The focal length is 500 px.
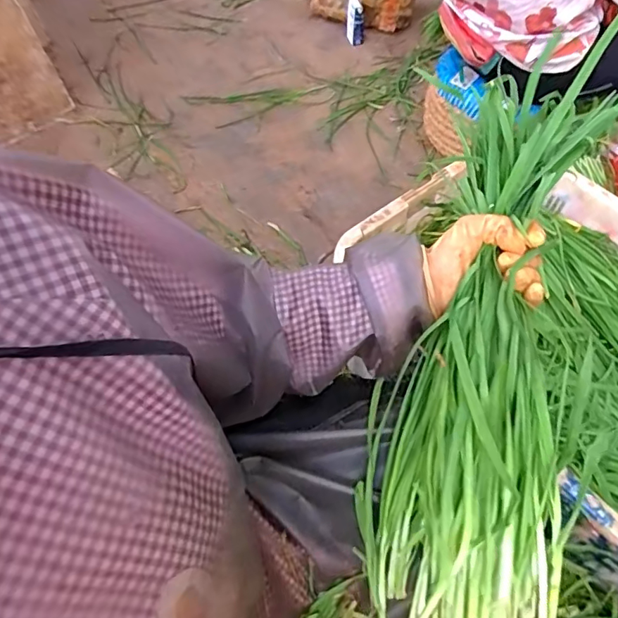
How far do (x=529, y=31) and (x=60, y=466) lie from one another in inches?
42.27

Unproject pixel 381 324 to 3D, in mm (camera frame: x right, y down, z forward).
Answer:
(61, 11, 413)

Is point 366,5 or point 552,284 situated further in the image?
point 366,5

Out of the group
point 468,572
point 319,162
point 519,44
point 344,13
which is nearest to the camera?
point 468,572

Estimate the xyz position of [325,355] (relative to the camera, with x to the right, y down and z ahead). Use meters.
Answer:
(0.016, 0.039, 0.442)

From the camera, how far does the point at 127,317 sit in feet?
0.817

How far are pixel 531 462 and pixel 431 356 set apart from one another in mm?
108

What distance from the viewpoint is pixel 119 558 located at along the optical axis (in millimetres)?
252

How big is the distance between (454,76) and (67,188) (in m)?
1.083

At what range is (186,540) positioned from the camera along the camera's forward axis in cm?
28.4

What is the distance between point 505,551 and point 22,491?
31.2cm

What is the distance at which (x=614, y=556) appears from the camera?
0.595 m

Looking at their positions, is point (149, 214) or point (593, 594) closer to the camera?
point (149, 214)

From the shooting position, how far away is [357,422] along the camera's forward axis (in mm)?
473

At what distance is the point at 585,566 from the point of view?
66.4cm

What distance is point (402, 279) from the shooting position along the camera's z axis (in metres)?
0.410

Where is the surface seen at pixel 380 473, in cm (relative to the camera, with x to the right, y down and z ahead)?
(6.5, 14.3, 45.3)

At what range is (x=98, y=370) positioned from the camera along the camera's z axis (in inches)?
9.59

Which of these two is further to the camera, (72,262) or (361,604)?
(361,604)

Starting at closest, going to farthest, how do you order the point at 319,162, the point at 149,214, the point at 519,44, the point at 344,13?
the point at 149,214 < the point at 519,44 < the point at 319,162 < the point at 344,13

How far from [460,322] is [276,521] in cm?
24.6

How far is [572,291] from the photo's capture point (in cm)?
72.8

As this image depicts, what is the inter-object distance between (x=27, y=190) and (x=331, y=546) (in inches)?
15.50
